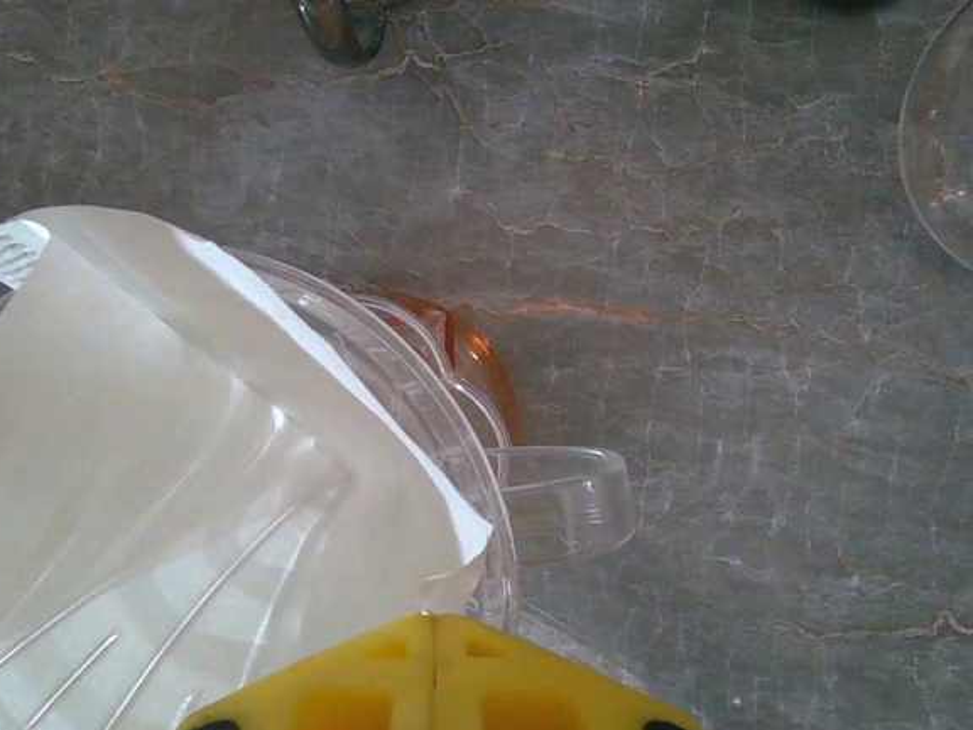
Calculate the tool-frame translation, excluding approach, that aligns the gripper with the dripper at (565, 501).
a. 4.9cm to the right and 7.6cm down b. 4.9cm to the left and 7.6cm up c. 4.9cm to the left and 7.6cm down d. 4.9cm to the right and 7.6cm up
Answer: a
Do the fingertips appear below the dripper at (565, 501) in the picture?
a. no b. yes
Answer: b
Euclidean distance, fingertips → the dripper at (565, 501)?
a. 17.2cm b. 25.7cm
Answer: a
